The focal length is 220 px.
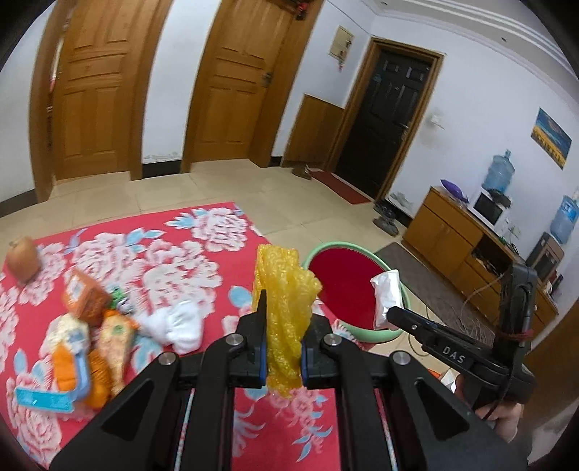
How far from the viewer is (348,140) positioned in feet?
8.70

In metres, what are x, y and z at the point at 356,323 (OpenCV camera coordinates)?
(0.191, 0.229, 0.557)

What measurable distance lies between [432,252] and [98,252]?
200.3 cm

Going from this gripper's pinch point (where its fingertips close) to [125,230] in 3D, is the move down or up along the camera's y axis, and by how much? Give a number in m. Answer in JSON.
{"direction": "up", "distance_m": 0.052}

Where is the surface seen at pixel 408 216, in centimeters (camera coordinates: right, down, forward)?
(133.4, -25.4, 218.6)

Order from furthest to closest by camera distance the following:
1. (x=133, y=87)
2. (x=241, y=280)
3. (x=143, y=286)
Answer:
(x=133, y=87), (x=241, y=280), (x=143, y=286)

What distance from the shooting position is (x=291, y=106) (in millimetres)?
1991

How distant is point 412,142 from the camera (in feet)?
6.37

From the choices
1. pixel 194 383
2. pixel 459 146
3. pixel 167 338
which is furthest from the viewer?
pixel 459 146

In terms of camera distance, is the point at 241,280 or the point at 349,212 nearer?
the point at 241,280

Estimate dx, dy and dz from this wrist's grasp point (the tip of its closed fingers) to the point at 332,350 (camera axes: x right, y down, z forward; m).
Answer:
(0.016, 0.004, -0.061)

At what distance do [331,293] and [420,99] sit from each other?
2392 mm

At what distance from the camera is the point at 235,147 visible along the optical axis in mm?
2184

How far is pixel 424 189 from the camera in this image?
1.97 meters

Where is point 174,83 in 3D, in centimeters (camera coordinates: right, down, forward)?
(-82.0, -113.4, 116.9)

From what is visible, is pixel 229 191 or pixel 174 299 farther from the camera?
pixel 229 191

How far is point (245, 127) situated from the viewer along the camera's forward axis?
2106 millimetres

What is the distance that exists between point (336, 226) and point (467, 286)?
1.24 meters

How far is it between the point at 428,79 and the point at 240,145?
2221mm

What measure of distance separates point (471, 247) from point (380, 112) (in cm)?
190.4

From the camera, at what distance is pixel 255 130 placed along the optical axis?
2209 mm

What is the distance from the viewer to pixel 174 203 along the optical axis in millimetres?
1362

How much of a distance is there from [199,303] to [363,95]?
3013 mm

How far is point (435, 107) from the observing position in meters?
1.62

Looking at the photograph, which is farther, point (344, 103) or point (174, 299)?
point (344, 103)

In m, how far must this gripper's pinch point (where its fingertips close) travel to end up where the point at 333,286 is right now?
0.45

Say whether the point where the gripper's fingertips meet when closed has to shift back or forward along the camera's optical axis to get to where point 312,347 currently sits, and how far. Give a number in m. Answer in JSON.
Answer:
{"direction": "back", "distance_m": 0.056}
